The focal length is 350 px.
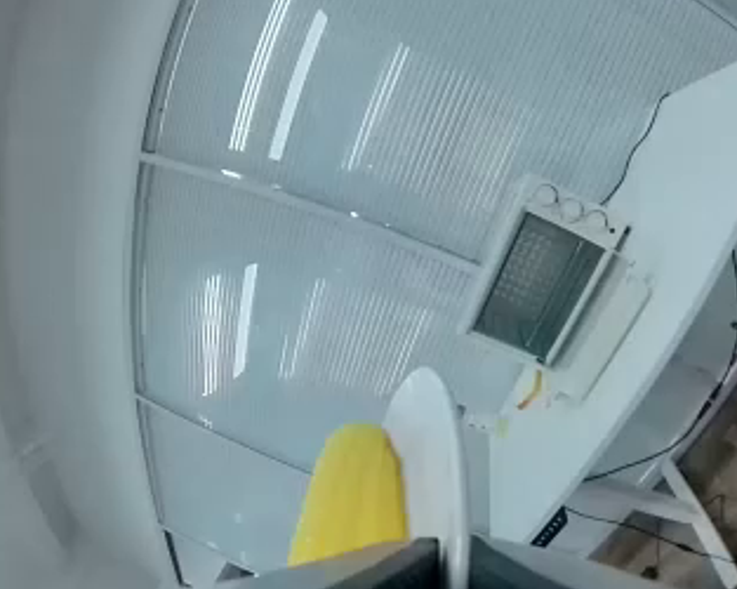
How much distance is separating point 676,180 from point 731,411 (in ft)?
3.238

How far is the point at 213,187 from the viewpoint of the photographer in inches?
48.95

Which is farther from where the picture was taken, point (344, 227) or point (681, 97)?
point (344, 227)

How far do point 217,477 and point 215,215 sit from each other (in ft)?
4.217

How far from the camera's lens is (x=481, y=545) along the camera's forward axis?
0.076 metres

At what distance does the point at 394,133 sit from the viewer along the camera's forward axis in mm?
1032

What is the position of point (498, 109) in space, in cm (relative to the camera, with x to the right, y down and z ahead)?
(33.9, -53.1, 92.9)

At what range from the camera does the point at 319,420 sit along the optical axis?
1376 millimetres

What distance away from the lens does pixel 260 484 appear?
62.82 inches

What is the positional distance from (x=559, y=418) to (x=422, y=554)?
2.363ft

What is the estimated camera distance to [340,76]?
1033mm

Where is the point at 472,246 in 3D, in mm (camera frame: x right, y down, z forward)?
(305, -151, 1046)

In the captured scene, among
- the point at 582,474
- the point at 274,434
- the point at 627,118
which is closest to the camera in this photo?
the point at 582,474

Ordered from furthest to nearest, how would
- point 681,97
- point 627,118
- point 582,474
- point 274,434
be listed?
point 274,434, point 627,118, point 681,97, point 582,474

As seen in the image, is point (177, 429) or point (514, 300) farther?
point (177, 429)

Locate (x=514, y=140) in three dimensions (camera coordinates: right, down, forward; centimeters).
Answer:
(39.1, -44.9, 93.6)

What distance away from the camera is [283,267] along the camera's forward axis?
4.072ft

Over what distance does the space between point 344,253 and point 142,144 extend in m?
0.907

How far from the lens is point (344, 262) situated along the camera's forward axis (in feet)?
3.856

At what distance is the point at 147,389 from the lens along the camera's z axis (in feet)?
5.338

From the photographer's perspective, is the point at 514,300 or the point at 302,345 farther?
the point at 302,345

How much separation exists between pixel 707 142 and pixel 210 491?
236.9 cm

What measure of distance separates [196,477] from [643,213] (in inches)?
87.05
